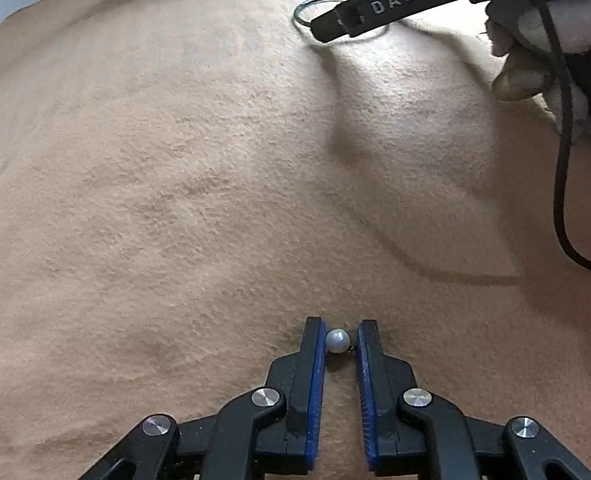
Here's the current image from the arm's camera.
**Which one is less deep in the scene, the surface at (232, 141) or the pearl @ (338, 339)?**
pearl @ (338, 339)

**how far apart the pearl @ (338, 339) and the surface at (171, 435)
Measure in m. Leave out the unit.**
0.067

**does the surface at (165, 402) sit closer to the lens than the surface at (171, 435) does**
No

